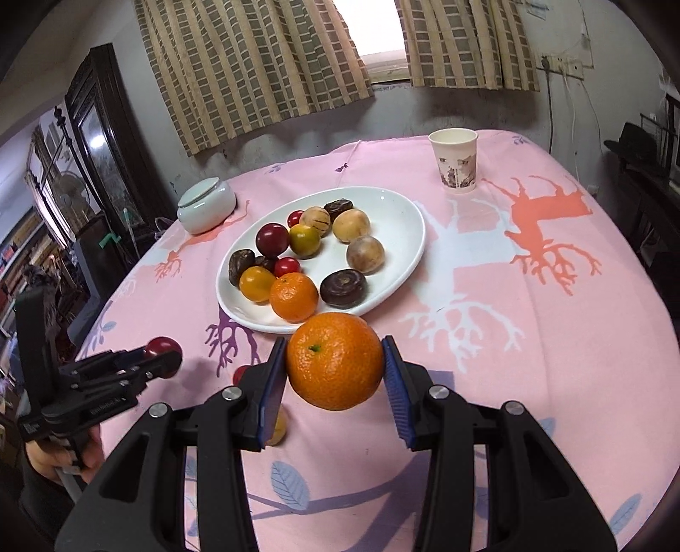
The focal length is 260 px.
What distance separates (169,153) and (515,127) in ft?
5.553

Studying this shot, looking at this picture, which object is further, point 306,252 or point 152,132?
point 152,132

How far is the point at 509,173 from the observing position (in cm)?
32.9

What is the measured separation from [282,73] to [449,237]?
83.1 centimetres

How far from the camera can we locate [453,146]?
28.0 cm

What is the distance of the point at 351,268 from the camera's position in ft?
0.887

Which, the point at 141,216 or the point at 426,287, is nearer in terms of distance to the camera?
the point at 426,287

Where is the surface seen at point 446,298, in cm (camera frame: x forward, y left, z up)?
(22.3, -10.0, -1.9)

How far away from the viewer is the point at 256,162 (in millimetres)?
1110

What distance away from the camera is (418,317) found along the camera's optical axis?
22.0 cm

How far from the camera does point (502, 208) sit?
0.906 feet

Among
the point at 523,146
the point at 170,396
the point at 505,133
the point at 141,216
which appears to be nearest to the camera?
the point at 170,396

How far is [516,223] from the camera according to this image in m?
0.250

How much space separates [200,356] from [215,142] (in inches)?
40.96

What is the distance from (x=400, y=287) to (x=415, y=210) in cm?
9.6

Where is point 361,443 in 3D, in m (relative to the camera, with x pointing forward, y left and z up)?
(0.158, -0.018, -0.118)

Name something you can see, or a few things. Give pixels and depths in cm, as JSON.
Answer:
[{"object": "plum", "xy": [162, 346], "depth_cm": 19.0}]

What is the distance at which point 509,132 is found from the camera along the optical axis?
0.427 meters
